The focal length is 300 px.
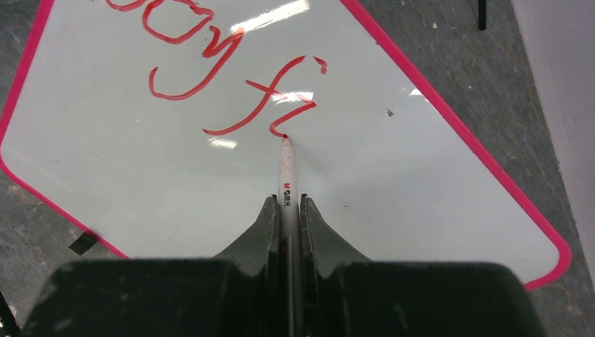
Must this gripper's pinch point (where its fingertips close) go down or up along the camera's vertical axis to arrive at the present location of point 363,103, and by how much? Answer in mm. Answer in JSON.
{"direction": "up", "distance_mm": 54}

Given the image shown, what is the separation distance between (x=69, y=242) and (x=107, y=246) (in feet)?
0.153

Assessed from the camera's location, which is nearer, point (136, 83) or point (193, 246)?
point (136, 83)

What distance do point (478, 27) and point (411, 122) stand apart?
0.365 m

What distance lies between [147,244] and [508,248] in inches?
10.77

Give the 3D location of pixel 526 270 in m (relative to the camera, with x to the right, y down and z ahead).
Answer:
(0.155, 0.068, 0.202)

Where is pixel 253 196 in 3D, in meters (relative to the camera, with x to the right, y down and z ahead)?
(-0.030, 0.019, 0.213)

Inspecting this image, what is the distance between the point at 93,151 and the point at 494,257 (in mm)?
291

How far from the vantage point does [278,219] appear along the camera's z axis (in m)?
0.109

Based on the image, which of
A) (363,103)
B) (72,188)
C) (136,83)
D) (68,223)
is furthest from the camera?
(68,223)

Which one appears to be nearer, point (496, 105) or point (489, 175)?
point (489, 175)

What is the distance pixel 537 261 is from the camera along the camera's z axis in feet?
0.648

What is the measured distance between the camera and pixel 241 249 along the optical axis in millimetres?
82

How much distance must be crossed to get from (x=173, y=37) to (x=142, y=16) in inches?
0.79

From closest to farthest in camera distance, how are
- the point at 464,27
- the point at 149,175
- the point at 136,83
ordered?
1. the point at 136,83
2. the point at 149,175
3. the point at 464,27

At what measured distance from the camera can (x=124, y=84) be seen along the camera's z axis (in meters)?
0.191

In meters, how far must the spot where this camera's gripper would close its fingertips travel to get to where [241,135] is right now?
0.067

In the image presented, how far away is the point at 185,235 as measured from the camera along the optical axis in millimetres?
245

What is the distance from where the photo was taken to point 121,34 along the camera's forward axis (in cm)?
17.6

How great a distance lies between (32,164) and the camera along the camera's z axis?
0.239 meters

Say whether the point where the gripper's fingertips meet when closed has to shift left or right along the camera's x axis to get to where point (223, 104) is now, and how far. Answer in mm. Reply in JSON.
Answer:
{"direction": "left", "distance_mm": 43}

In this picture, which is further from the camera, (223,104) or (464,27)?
(464,27)

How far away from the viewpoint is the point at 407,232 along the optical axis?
0.204 metres

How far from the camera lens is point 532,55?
45.9 cm

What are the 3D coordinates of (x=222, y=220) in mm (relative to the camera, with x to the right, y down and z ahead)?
(-56, 39, 229)

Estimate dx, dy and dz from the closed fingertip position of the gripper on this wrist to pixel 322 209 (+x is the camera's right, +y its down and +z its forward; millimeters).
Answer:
(20, 11, 58)

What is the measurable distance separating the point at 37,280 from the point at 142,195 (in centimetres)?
15.0
